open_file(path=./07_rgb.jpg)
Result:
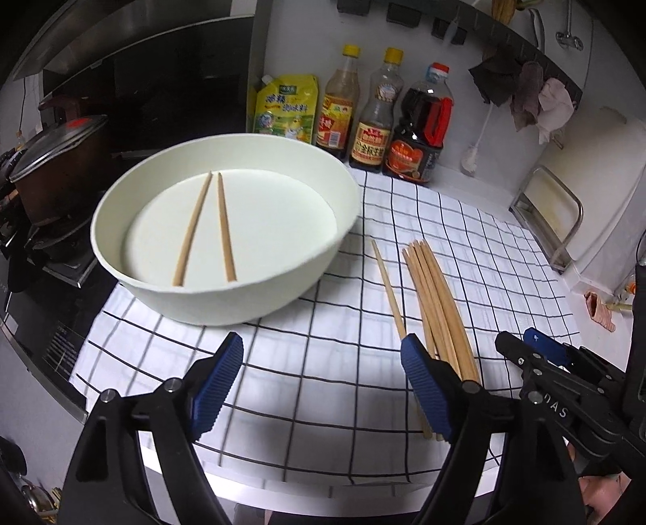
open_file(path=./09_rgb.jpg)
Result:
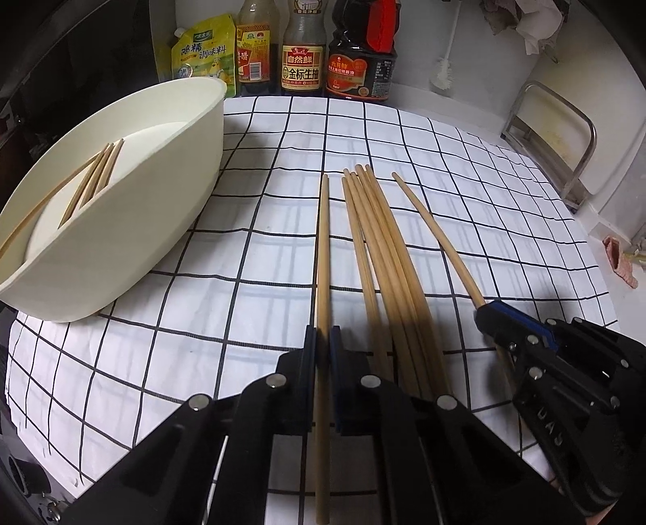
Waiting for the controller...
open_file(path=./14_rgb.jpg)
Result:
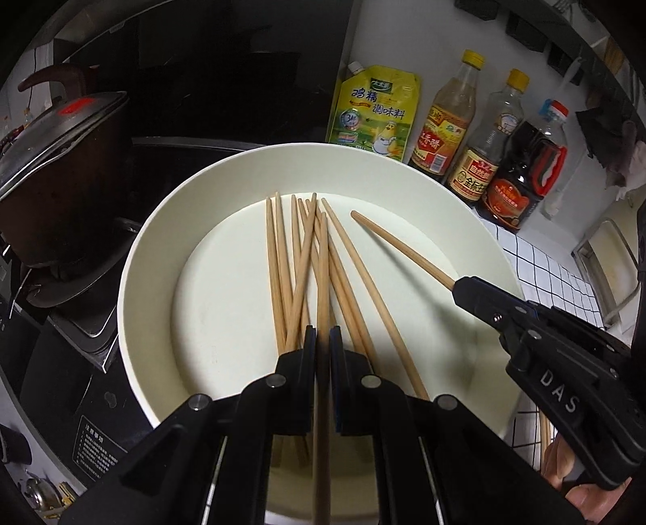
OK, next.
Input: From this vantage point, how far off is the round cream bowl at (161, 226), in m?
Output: about 0.150 meters
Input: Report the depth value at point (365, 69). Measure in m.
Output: about 0.288 meters
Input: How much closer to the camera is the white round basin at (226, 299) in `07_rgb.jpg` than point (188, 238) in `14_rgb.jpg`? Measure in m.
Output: 0.032 meters
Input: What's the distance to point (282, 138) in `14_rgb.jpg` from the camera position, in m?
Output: about 0.343 meters
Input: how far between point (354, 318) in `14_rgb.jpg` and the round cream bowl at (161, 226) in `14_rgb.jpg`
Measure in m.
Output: about 0.157 meters
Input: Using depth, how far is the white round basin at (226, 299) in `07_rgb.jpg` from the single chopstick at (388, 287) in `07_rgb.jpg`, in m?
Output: about 0.178 meters
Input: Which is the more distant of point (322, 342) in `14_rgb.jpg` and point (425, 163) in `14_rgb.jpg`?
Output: point (425, 163) in `14_rgb.jpg`
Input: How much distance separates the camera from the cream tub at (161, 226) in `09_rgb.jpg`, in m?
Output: about 0.121 meters
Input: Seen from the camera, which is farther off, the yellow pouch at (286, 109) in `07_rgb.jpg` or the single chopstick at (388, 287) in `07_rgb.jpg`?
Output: the yellow pouch
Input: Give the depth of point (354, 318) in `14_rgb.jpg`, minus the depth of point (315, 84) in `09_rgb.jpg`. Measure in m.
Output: -0.119 meters
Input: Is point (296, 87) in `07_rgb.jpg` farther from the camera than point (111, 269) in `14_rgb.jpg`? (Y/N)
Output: Y
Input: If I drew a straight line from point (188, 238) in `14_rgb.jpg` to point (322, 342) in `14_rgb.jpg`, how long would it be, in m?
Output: about 0.141 meters
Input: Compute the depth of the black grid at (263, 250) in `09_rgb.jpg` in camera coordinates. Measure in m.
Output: about 0.161 meters
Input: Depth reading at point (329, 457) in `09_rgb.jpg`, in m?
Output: about 0.095 meters
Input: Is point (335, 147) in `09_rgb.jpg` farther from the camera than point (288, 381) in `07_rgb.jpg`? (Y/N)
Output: Y
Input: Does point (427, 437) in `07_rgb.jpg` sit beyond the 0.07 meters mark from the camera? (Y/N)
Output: Y
